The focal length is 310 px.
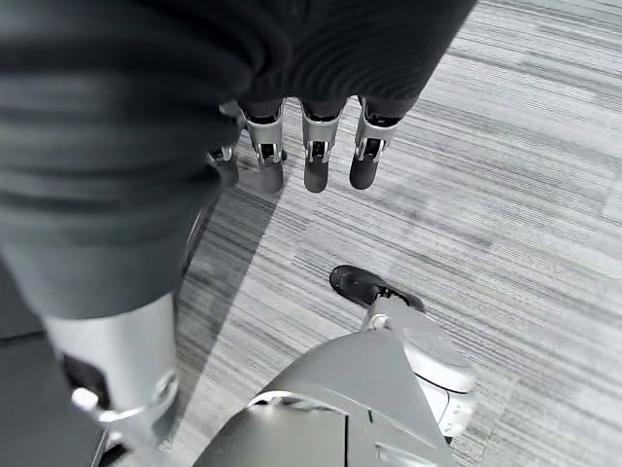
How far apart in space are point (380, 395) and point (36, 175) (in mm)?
148

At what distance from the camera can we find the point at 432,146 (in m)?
0.592

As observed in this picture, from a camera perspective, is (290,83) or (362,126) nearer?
(290,83)

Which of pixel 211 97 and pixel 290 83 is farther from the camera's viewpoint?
pixel 290 83

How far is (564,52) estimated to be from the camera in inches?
21.58

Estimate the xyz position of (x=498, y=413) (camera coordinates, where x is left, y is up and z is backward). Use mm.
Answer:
(-346, -280, -522)

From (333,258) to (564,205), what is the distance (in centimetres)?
40.5

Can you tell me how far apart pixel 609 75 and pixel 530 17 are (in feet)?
0.581

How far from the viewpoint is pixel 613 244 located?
1.637 ft

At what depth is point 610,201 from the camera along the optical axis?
50.6 cm

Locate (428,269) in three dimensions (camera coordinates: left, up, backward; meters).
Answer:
(-0.248, -0.039, -0.572)

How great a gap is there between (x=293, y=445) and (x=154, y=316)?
6.8 cm

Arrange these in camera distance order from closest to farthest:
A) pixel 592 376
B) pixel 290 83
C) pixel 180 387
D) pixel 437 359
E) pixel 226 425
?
pixel 290 83, pixel 226 425, pixel 437 359, pixel 592 376, pixel 180 387

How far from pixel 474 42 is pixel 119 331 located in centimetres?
77.2

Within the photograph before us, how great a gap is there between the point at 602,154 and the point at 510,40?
0.870 feet

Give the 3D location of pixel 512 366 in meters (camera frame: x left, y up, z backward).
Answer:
(-0.371, -0.201, -0.522)

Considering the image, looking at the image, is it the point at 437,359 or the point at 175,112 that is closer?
the point at 175,112

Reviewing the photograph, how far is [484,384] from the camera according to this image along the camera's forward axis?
1.740 feet

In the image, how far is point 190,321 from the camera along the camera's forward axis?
709mm

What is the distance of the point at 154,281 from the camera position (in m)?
0.066

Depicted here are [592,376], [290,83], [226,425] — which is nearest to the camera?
[290,83]

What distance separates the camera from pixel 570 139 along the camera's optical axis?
53.2 cm

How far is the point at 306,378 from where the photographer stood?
144 mm
